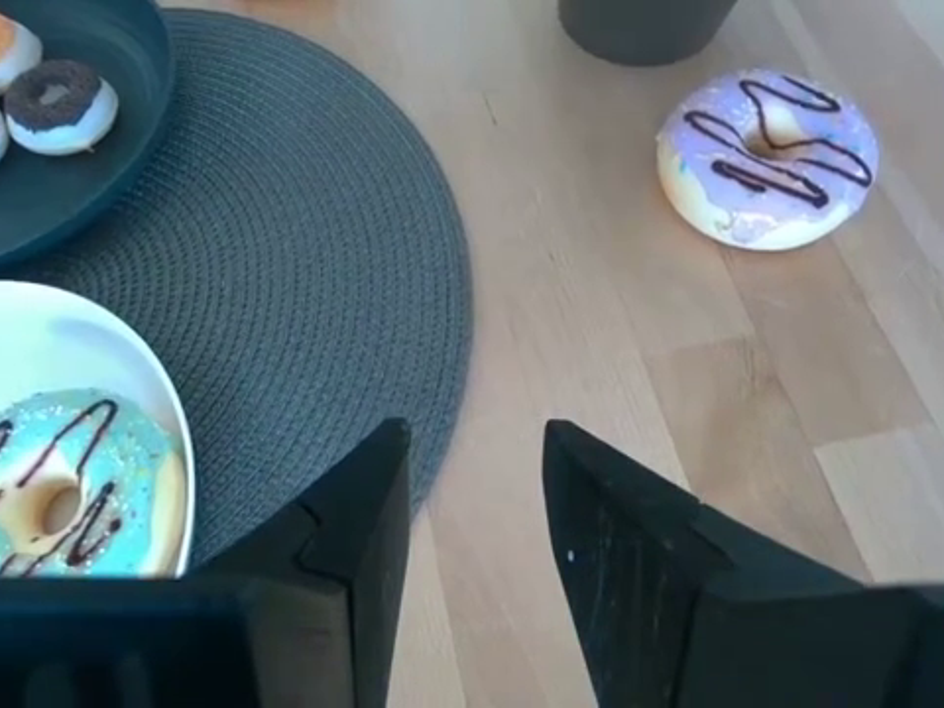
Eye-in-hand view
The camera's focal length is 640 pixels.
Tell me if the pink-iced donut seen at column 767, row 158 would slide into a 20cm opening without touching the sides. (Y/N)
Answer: Y
